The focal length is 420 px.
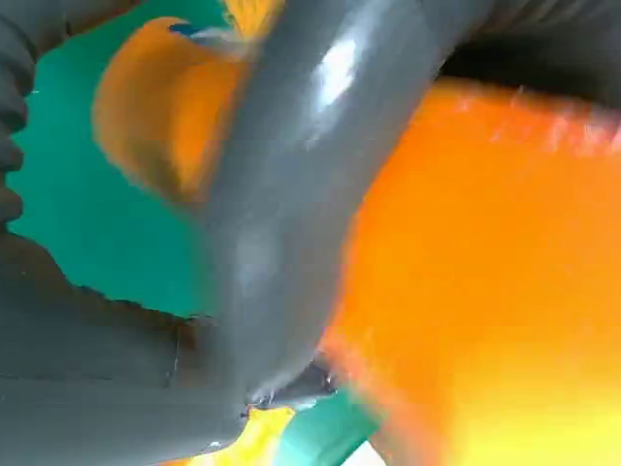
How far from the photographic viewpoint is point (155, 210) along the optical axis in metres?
0.290

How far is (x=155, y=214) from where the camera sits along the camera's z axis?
11.47 inches

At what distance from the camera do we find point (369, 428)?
2.286 ft

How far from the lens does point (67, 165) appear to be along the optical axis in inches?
9.62
